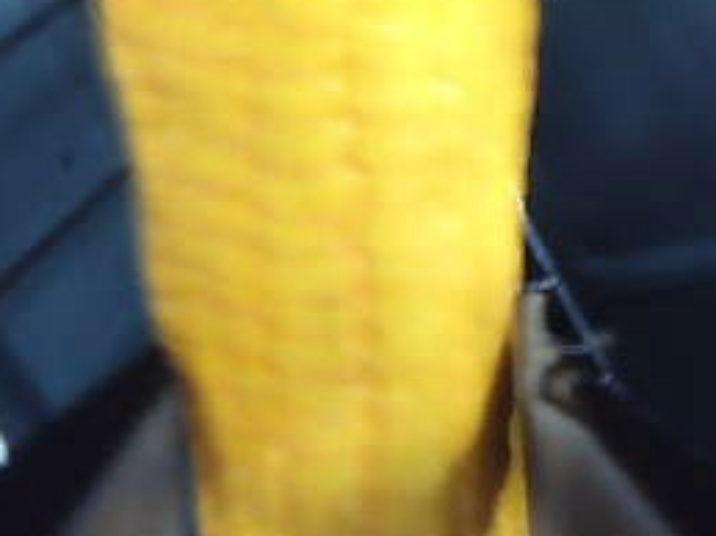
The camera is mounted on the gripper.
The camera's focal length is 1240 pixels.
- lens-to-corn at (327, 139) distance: 98mm
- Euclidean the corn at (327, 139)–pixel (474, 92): 13mm
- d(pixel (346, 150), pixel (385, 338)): 17mm
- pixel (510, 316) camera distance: 112mm
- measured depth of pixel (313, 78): 96mm
